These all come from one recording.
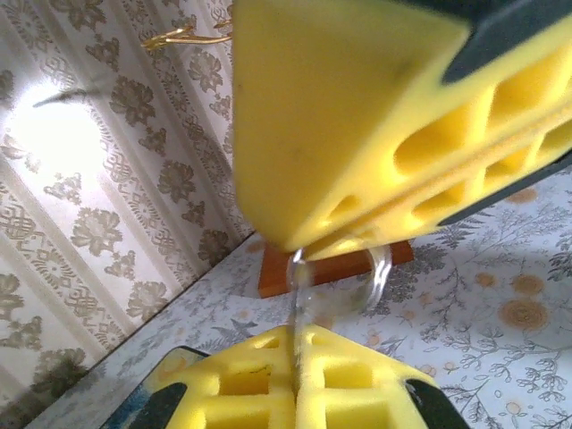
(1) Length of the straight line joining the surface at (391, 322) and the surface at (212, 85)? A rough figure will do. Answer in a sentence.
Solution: Measured point to point, the surface at (391, 322) and the surface at (212, 85) are 19 in apart.
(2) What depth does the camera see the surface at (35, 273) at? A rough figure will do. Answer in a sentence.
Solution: From where the picture was taken, the surface at (35, 273) is about 17 in away.
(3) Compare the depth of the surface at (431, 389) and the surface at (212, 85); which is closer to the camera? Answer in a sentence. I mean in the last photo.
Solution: Comparing the surface at (431, 389) with the surface at (212, 85), the nearer to the camera is the surface at (431, 389).
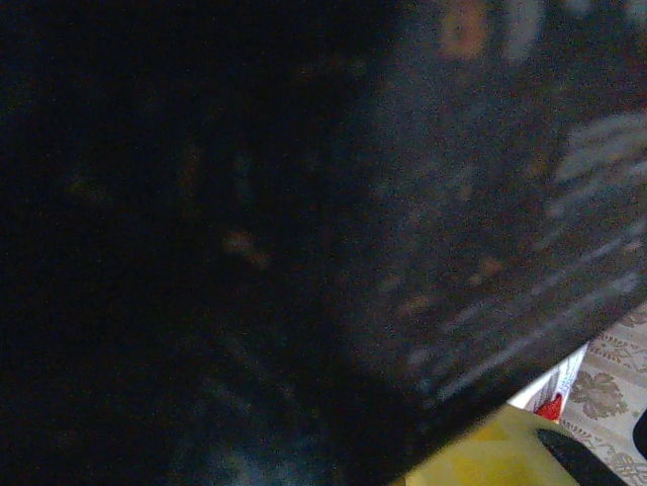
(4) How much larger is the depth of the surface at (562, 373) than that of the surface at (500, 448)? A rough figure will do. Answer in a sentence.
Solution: Subtracting the depth of the surface at (500, 448) from that of the surface at (562, 373) gives 16 in.
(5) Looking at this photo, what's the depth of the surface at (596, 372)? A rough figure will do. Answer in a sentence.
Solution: The photo places the surface at (596, 372) at a depth of 22 in.
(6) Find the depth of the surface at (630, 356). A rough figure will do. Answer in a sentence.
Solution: Seen from the camera, the surface at (630, 356) lies at a depth of 21 in.
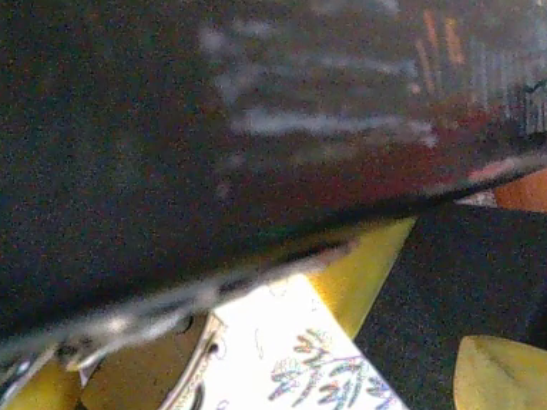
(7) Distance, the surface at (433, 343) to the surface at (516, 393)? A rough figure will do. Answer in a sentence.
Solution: A string stretched from the surface at (433, 343) to the surface at (516, 393) would measure 2 in.
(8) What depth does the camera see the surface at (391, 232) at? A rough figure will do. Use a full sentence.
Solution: The camera's distance to the surface at (391, 232) comes out to 5 in.
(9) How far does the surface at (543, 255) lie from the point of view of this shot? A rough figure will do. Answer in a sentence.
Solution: From the viewpoint of this photo, the surface at (543, 255) is 5 in away.
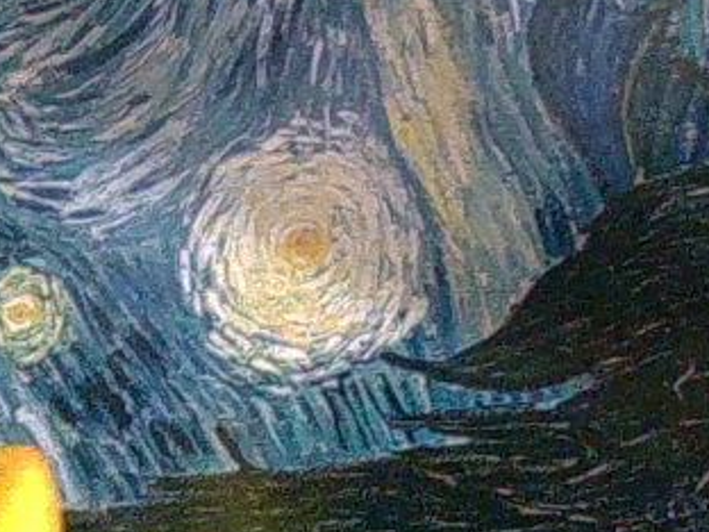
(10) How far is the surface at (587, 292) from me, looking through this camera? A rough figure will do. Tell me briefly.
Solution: The surface at (587, 292) sits 6 in from the camera.
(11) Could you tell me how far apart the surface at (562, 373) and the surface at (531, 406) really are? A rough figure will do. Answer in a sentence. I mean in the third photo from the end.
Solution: Taking depth into account, the surface at (562, 373) and the surface at (531, 406) are 3 in apart.
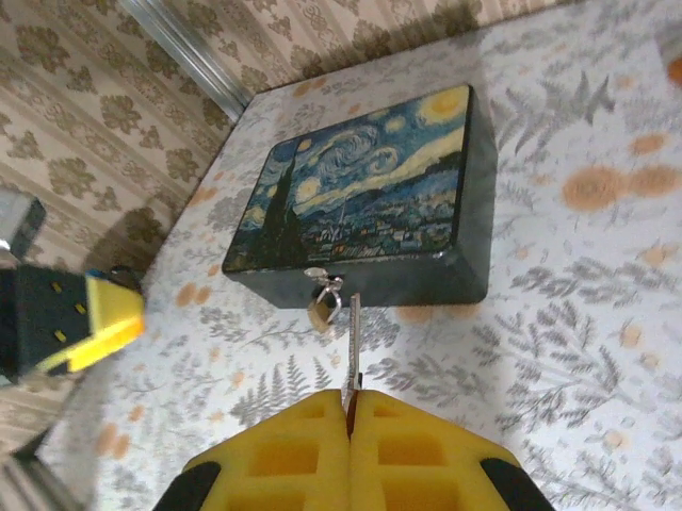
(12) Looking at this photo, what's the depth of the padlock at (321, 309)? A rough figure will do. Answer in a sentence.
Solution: Seen from the camera, the padlock at (321, 309) lies at a depth of 16 in.
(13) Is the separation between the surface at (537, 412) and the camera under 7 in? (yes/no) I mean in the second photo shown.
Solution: no
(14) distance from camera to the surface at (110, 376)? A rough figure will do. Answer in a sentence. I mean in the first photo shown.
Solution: The z-distance from the camera to the surface at (110, 376) is 18 in.
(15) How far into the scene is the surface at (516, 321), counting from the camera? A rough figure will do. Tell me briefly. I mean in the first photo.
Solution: The depth of the surface at (516, 321) is 13 in.
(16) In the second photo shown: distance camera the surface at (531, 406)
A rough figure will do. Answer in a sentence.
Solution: From where the picture was taken, the surface at (531, 406) is about 17 in away.
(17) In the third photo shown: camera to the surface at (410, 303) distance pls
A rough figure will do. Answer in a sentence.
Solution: Measured from the camera, the surface at (410, 303) is 5 in away.
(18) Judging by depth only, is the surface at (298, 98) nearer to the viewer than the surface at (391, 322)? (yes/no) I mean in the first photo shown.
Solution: yes
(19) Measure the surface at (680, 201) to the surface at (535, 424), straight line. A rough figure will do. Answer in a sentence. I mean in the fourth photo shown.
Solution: Measured in 3D, the distance from the surface at (680, 201) to the surface at (535, 424) is 2 in.
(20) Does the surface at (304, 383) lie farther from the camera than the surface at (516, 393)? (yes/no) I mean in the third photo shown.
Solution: yes
